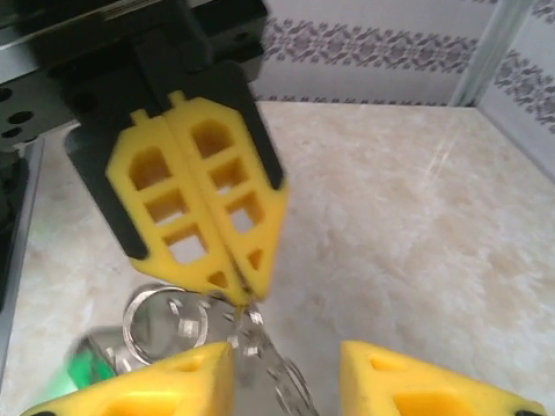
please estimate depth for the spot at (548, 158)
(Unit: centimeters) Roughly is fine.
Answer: About 73 centimeters.
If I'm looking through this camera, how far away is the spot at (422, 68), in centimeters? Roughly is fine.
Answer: About 82 centimeters.
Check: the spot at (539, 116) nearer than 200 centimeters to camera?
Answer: Yes.
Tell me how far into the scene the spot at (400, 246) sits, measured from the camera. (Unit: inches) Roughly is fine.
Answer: About 20 inches.
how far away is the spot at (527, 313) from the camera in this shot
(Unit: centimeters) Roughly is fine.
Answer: About 48 centimeters.
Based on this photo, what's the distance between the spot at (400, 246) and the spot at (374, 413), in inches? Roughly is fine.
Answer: About 19 inches.
